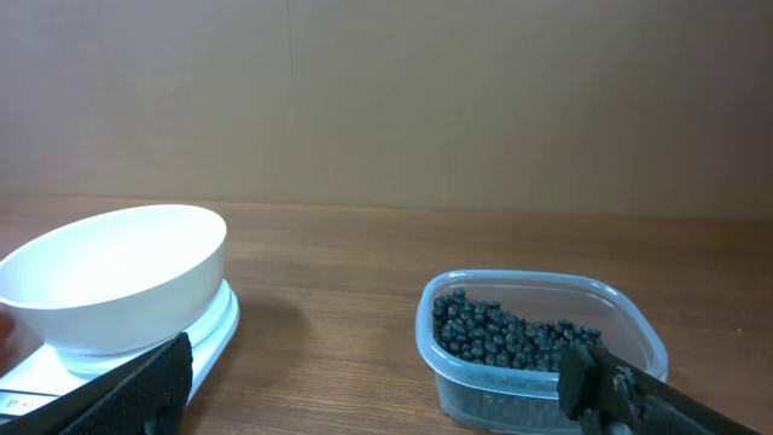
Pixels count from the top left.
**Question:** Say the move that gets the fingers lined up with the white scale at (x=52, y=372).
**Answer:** 25.9 cm left and 16.6 cm down

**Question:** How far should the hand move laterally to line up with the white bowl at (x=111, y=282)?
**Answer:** 25.9 cm left

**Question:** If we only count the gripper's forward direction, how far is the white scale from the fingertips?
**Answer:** 15.2 cm

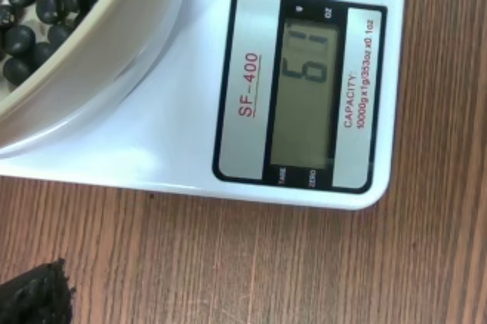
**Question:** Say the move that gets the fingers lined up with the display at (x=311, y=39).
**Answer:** 0.3 cm right and 2.5 cm up

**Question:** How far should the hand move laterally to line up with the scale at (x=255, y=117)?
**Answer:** 1.7 cm left

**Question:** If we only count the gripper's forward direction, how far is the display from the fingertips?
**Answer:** 9.4 cm

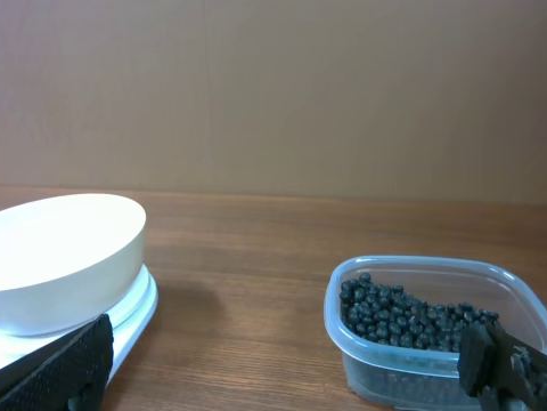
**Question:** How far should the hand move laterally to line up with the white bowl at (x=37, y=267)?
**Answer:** 25.9 cm left

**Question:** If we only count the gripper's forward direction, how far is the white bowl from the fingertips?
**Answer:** 23.6 cm

